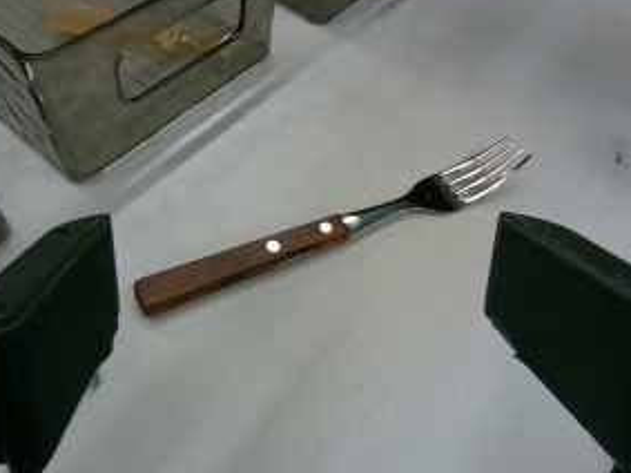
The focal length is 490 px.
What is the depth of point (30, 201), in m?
0.23
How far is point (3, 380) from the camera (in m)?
0.06
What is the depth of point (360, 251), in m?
0.23
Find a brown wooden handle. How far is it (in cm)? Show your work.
Pixel: (181, 284)
Edges: (137, 300), (348, 229)
Apparent size = √((348 − 137)² + (300 − 229)²) = 223 px
Actual size ≈ 9.8 cm
Distance = focal length × actual size / apparent size = 490 × 9.8 / 223 = 21.5 cm
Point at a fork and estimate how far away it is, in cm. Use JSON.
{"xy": [473, 177], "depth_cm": 25.9}
